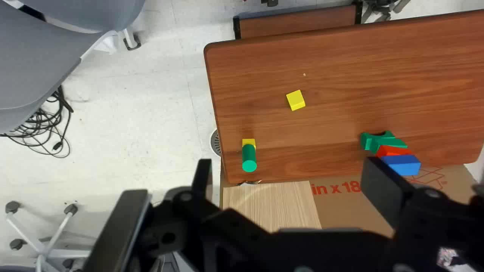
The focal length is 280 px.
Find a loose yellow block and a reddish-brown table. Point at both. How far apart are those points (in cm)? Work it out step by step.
Loose yellow block: at (296, 99), depth: about 57.1 cm
Reddish-brown table: at (378, 76), depth: about 55.3 cm
Difference in the image plane: about 16.6 cm
Depth difference = 57.1 - 55.3 = 1.8 cm
Straight-line distance = sqrt(difference in the image plane^2 + depth difference^2) = sqrt(16.6^2 + 1.8^2) = 16.7 cm
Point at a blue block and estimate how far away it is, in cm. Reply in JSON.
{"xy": [402, 166], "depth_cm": 54.5}
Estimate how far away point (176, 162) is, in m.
1.648
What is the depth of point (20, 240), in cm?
198.2
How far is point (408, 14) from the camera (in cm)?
123.6
